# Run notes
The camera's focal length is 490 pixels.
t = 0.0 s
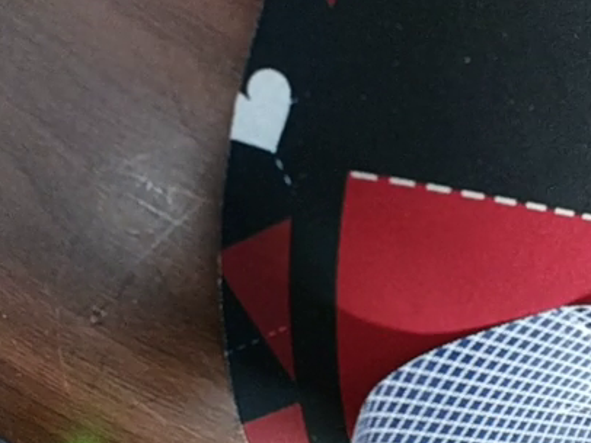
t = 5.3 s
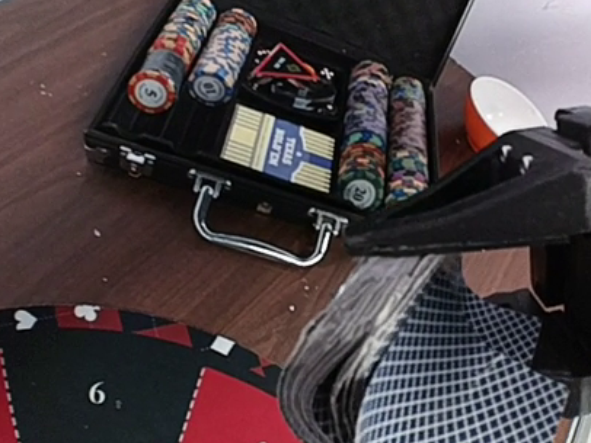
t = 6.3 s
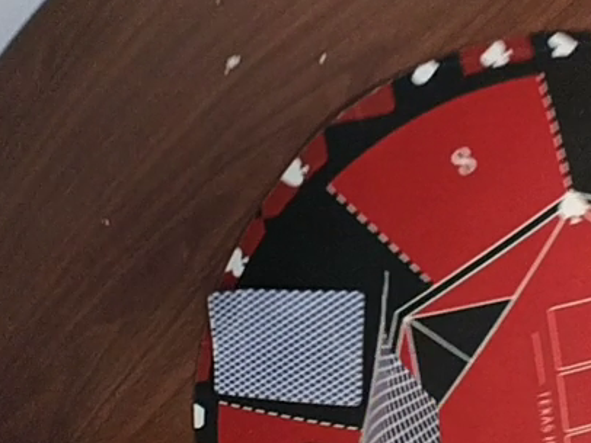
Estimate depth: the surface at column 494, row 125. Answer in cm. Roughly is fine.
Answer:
24 cm
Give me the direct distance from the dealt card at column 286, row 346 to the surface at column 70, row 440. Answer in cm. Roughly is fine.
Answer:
18 cm
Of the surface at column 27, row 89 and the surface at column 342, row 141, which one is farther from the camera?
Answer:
the surface at column 27, row 89
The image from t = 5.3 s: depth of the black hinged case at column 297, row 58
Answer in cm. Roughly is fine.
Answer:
46 cm
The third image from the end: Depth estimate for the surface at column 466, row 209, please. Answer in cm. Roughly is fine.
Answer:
10 cm
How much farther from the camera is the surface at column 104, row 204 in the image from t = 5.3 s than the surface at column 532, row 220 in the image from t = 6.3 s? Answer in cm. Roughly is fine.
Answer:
11 cm
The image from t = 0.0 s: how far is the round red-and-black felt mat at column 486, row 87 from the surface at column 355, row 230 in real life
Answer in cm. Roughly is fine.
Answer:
4 cm
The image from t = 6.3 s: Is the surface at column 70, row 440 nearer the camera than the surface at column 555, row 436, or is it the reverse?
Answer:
the surface at column 555, row 436
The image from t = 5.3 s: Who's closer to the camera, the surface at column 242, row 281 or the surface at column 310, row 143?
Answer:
the surface at column 242, row 281
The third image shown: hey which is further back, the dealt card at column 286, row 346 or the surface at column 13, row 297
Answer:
the surface at column 13, row 297
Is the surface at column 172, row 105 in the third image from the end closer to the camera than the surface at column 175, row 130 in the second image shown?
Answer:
yes
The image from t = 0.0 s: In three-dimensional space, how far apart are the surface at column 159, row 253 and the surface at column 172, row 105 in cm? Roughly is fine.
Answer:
3 cm
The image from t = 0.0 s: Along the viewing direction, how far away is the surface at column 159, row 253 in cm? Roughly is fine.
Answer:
10 cm
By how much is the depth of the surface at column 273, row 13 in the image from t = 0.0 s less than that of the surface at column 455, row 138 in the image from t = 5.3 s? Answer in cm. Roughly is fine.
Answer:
44 cm
